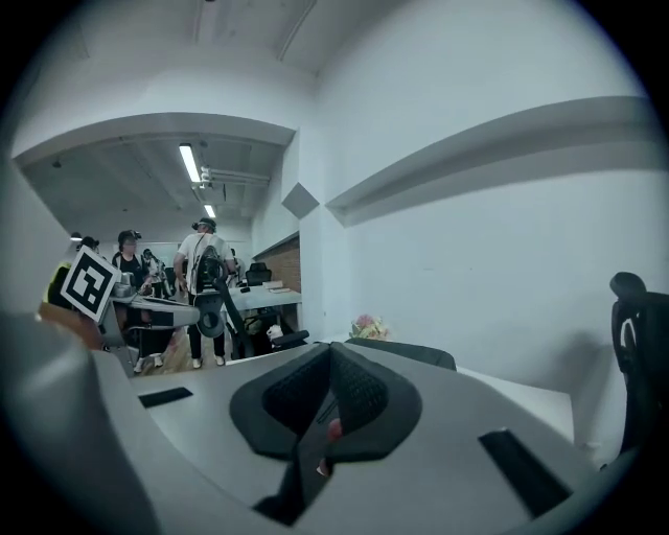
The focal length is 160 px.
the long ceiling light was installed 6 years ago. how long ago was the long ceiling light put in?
6 years ago
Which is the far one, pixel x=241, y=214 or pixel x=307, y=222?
pixel x=241, y=214
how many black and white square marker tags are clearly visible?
just one
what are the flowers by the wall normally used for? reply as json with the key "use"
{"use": "decoration"}
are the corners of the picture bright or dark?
dark, almost black
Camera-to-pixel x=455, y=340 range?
50.4 cm
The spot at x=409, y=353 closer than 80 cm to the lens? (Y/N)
Y
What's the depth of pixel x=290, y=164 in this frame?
106.8 cm
